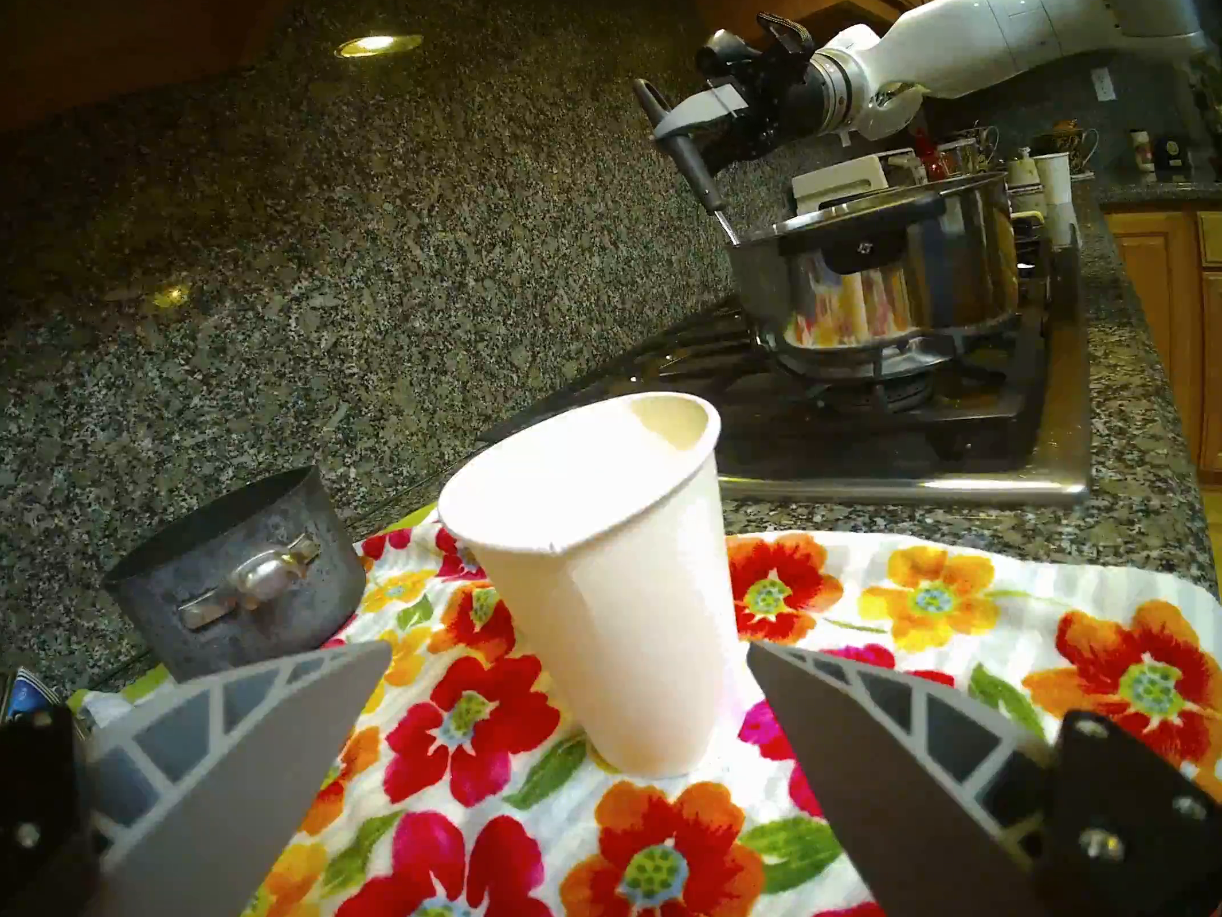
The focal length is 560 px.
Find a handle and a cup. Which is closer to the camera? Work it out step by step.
Handle: pixel (274, 569), depth ~ 30.5 cm
Cup: pixel (621, 636), depth ~ 14.6 cm
Compare the depths: 14.6 < 30.5
Closer: cup
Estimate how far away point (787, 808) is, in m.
0.154
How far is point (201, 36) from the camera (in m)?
0.368
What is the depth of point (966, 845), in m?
0.054
